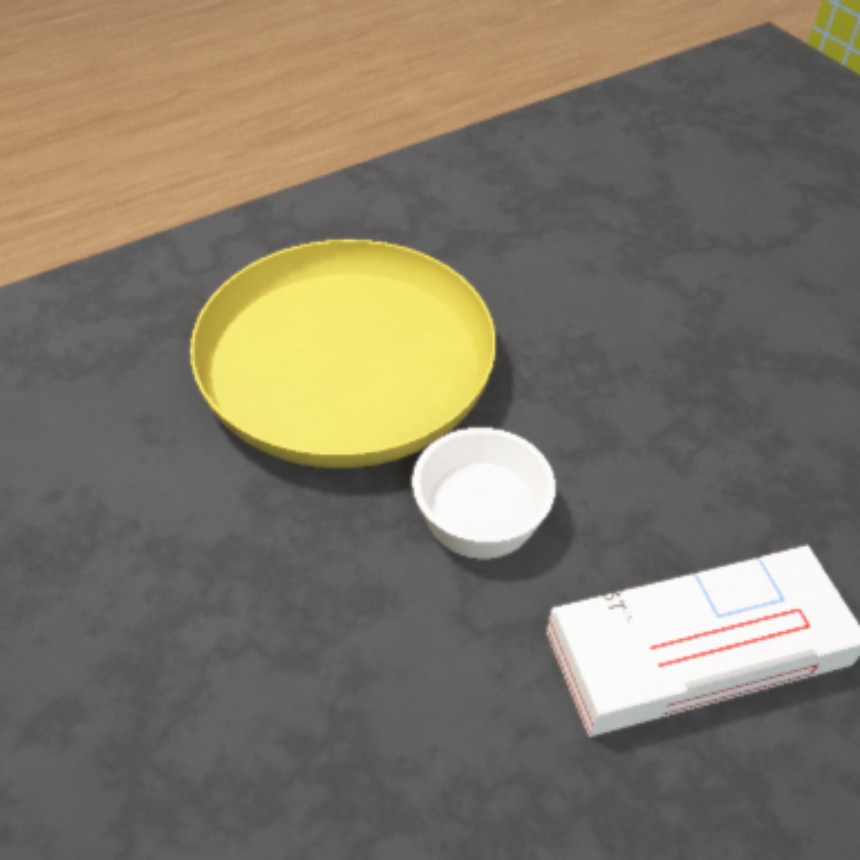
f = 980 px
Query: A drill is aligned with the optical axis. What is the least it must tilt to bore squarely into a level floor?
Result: 40°
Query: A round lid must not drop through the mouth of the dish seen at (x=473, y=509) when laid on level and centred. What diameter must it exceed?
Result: 6 cm
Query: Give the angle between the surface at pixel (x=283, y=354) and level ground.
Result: 0°
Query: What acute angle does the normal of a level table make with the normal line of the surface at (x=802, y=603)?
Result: 0°
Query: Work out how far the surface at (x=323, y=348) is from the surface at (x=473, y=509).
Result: 12 cm
